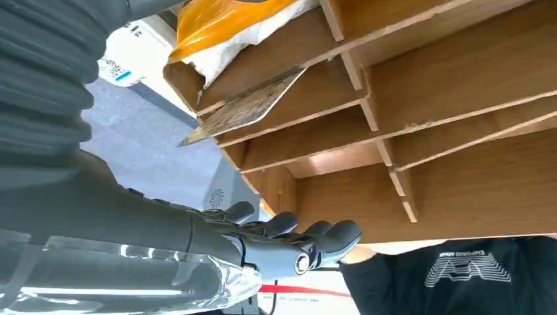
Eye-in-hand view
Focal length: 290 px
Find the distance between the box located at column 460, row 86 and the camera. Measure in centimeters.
13.1cm, roughly.

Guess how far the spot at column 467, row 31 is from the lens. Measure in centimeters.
Depth: 14.0cm.

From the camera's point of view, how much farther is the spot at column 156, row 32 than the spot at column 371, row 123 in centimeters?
About 4.0cm.

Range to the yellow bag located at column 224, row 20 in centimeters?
Approximately 14.0cm.

